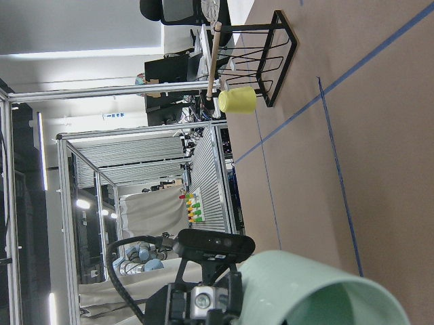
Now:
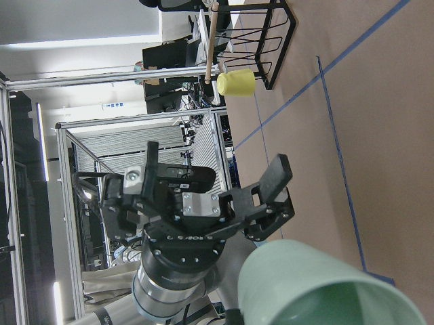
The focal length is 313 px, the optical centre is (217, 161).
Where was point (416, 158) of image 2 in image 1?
[416, 182]
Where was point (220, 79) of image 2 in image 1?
[222, 97]
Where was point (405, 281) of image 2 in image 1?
[406, 305]
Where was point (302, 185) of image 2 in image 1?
[302, 202]
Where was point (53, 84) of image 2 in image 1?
[55, 96]
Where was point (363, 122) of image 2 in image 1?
[363, 144]
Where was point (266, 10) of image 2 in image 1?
[267, 30]
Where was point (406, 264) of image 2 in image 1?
[407, 288]
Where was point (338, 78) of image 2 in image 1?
[339, 99]
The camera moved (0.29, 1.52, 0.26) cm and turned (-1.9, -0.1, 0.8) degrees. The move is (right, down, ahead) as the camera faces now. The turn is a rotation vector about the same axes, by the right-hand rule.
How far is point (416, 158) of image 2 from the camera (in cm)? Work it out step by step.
In image 1: (416, 182)
Lens distortion: small
Without the rotation = (416, 182) rotated by (1.9, 0.1, -0.8) degrees = (417, 169)
Disparity in y = 169 - 158 = 11 px
Pixels from centre = 169 - 161 = 8 px
Depth = (focal length * move down - pixels from centre * move ahead) / disparity = (313 * 1.52 - 8 * 0.26) / 11 = (475.76 - 2.08) / 11 = 473.68 / 11 = 43.1 cm
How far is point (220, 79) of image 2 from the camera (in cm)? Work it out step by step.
In image 1: (222, 97)
Lens distortion: small
Without the rotation = (222, 97) rotated by (1.9, 0.1, -0.8) degrees = (222, 86)
Disparity in y = 86 - 79 = 7 px, too small to triangulate
Estimated depth: about 81.7 cm
